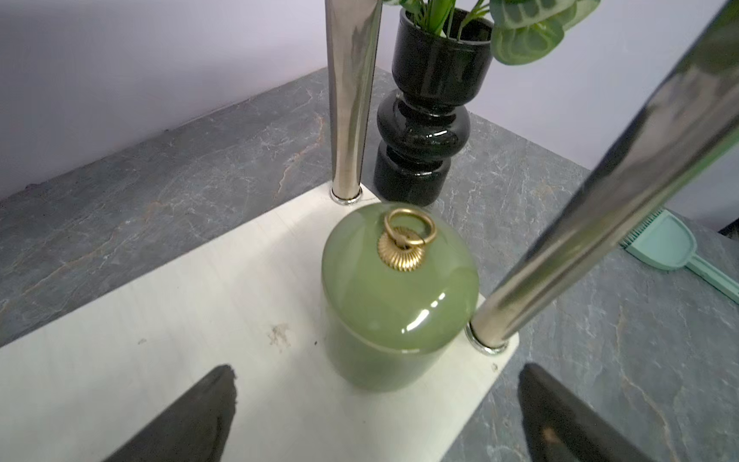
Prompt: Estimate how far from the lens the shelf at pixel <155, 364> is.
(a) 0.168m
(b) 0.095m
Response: (a)

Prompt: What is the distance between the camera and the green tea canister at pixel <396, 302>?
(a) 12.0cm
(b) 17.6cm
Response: (a)

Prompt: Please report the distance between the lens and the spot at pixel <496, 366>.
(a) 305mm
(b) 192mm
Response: (b)

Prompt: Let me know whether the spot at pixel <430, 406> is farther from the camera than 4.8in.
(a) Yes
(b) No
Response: (a)

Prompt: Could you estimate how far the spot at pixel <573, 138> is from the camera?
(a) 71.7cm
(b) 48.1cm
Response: (b)

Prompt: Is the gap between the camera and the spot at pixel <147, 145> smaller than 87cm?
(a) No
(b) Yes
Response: (b)

